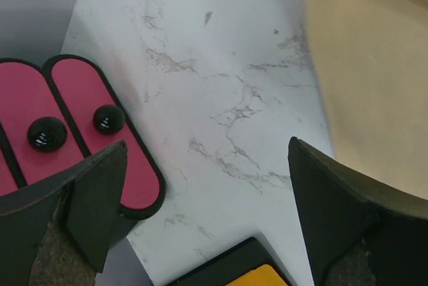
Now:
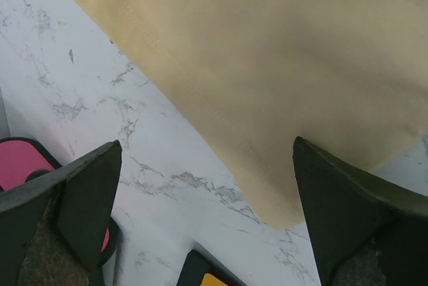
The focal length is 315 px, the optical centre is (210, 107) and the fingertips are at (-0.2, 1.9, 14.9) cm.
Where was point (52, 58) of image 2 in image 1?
[177, 7]
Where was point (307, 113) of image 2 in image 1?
out of view
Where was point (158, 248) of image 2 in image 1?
[206, 219]
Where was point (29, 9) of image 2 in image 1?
out of view
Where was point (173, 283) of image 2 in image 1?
[206, 252]
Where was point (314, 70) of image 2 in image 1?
out of view
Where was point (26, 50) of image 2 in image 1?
out of view
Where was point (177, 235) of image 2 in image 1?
[240, 219]
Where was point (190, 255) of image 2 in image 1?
[249, 240]
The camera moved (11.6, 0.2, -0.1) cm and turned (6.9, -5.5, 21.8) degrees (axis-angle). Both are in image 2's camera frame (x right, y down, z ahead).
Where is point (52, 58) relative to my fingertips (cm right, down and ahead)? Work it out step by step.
Same point in image 1: (177, 7)
Lens distortion: small
Corrected for the turn = (177, 7) rotated by (-6.9, 5.5, -21.8) degrees = (181, 60)
Parallax in x = 181 - 52 = 129 px
Pixels from centre = 181 - 210 = -29 px
Depth = (focal length * move right - pixels from centre * move ahead) / parallax = (315 * 11.6 - (-29) * (-0.1)) / 129 = (3654 - 2.9) / 129 = 3651.1 / 129 = 28.3 cm
Right of the camera = (x - centre x) * depth / focal length = (52 - 210) * 28.3 / 315 = -14.2 cm
Down from the camera = (y - centre y) * depth / focal length = (58 - 107) * 28.3 / 315 = -4.4 cm
From the fingertips = (right, down, depth) - fingertips = (-14.2, -4.4, 28.3) - (-0.2, 1.9, 14.9) = (-14.0, -6.3, 13.4) cm
Between the fingers? no
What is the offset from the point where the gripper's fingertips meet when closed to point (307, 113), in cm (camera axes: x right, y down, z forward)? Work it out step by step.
Same point in image 1: out of view, so can't triangulate
Estimated depth ≈ 14.4 cm
Right of the camera = (x - centre x) * depth / focal length = (307 - 210) * 14.4 / 315 = 4.4 cm
Down from the camera = (y - centre y) * depth / focal length = (113 - 107) * 14.4 / 315 = 0.3 cm
From the fingertips = (right, down, depth) - fingertips = (4.4, 0.3, 14.4) - (-0.2, 1.9, 14.9) = (4.6, -1.6, -0.5) cm
Between the fingers? maybe
